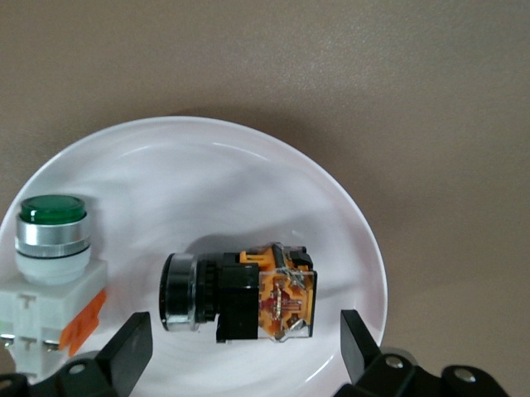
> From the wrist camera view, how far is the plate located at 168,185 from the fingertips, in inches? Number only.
3.0
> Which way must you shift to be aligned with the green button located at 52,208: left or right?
left
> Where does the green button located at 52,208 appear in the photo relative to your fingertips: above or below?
above
